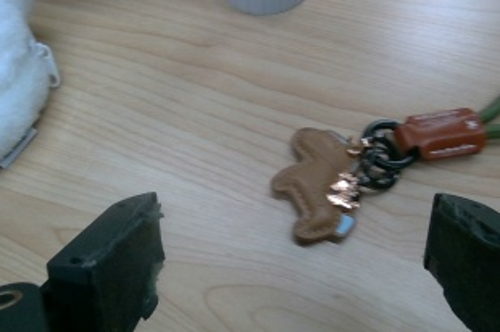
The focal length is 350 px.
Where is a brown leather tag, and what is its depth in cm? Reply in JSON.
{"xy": [447, 134], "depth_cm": 16.2}
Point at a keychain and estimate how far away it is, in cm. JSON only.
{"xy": [345, 166], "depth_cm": 16.4}
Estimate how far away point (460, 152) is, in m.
0.16
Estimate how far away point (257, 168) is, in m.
0.17
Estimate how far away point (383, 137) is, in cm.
16.8
